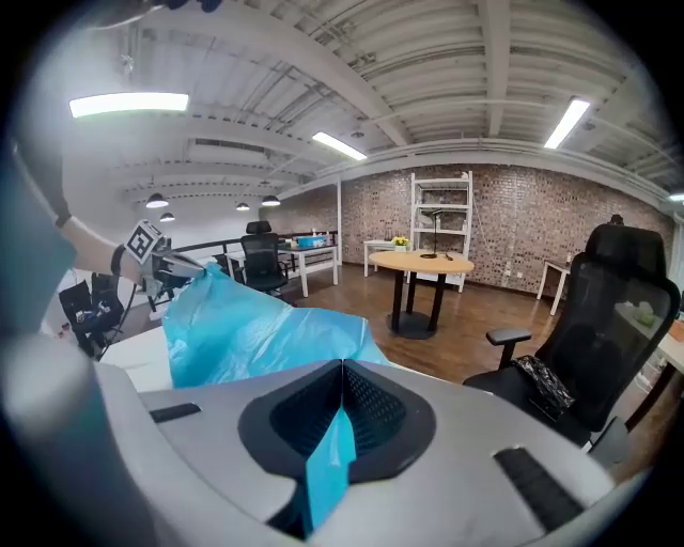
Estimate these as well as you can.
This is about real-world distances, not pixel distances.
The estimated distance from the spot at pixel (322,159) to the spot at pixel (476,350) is 4.54 m.
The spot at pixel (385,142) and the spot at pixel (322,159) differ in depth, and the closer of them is the spot at pixel (385,142).
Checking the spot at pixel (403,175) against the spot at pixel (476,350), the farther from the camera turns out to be the spot at pixel (403,175).
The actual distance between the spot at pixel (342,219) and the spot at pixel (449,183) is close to 2.83 m.
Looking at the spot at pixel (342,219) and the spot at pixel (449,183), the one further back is the spot at pixel (342,219).
